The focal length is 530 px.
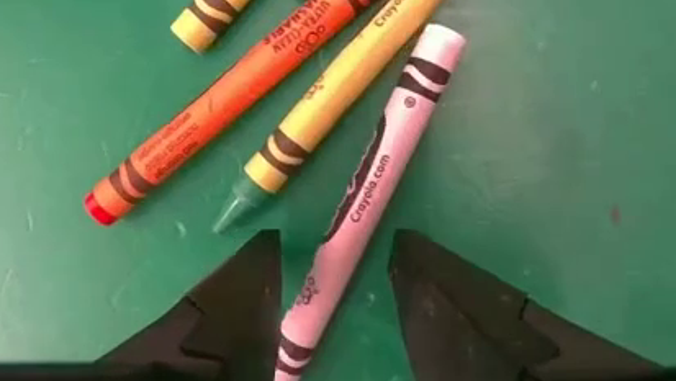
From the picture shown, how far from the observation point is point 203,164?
0.109 meters

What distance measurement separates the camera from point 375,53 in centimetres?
10.0

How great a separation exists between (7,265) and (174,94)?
0.055 metres

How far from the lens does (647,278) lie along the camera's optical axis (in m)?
0.106

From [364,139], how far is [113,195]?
5.3cm

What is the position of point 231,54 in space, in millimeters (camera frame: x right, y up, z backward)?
(-22, 28, -107)

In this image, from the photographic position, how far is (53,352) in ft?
0.379

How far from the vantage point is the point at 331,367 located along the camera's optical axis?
111mm

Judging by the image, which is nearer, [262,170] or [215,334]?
[215,334]

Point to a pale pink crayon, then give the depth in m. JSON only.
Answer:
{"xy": [357, 206], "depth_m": 0.103}

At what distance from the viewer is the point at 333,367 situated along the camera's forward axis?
11.1 cm

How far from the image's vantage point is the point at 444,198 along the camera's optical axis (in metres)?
0.107

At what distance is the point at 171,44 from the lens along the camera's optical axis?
0.107 metres

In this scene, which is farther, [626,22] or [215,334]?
[626,22]

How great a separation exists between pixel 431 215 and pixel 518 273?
20 millimetres

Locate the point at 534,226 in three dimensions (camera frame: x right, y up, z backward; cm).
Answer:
(3.8, -0.7, -10.6)

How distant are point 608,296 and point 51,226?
0.379 feet
